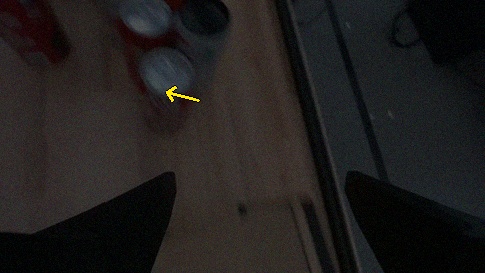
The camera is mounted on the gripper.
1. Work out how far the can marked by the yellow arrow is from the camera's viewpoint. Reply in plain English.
The camera is 252 mm from the can marked by the yellow arrow.
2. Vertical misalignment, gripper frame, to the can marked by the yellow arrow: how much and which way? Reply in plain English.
Nudge it 11 mm up.
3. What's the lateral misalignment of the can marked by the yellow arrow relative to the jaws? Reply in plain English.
About 86 mm to the left, I think.
